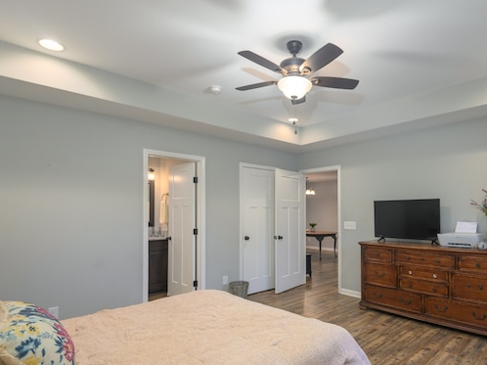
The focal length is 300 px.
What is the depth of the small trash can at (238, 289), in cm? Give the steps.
Opposite edges: (228, 288), (248, 288)
True size: about 29.7 cm
Size in pixels = 248 - 228 = 20 px
Distance from the camera = focal length * true size / size in pixels = 300 * 29.7 / 20 = 445.5 cm
